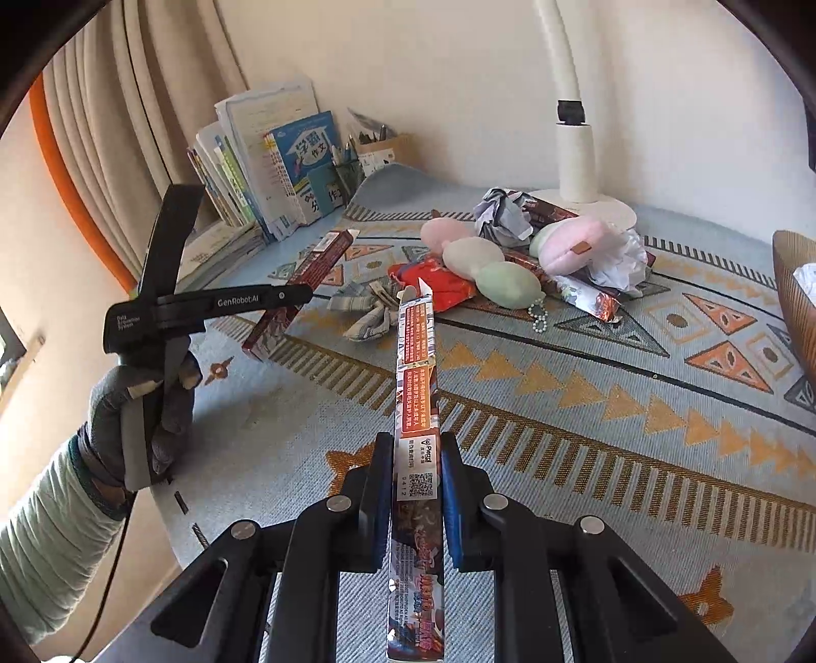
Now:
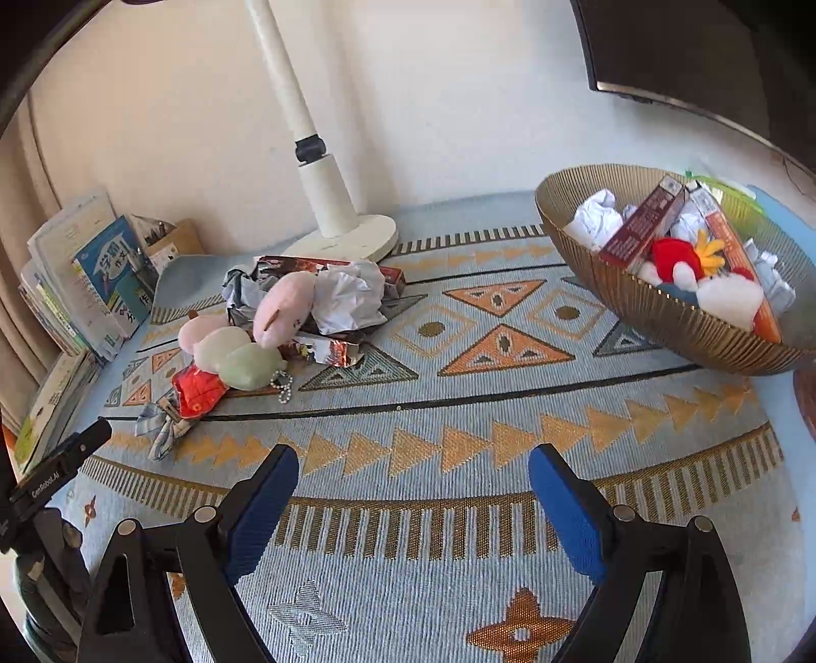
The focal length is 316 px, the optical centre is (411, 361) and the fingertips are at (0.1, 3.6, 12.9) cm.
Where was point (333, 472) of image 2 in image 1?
[592, 413]
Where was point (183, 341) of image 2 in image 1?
[430, 235]
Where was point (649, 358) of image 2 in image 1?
[813, 418]
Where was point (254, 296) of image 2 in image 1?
[516, 221]
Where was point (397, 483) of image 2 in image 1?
[650, 442]
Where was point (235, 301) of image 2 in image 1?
[493, 218]
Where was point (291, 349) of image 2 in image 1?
[550, 285]
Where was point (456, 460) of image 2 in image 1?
[696, 439]
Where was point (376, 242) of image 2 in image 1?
[623, 223]
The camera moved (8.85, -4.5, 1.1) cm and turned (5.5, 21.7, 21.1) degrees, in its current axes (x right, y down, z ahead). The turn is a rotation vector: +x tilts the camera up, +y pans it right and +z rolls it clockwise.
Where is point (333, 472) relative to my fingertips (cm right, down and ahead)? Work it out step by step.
Match in image 1: (592, 413)
Lens distortion: too large to triangulate
Depth by eye ≈ 16.6 cm
Right of the camera ≈ -4.4 cm
Down from the camera ≈ 6.2 cm
Offset = (right, down, depth) − fingertips = (-4.4, 6.2, 16.6) − (0.1, 3.6, 12.9) = (-4.5, 2.6, 3.7) cm
Would the fingertips close on that exact spot? no
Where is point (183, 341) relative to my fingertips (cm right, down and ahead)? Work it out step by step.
Match in image 1: (430, 235)
Lens distortion: too large to triangulate
Depth by eye ≈ 22.2 cm
Right of the camera ≈ -19.8 cm
Down from the camera ≈ -1.7 cm
Offset = (right, down, depth) − fingertips = (-19.8, -1.7, 22.2) − (0.1, 3.6, 12.9) = (-19.9, -5.3, 9.3) cm
Would the fingertips close on that exact spot? no
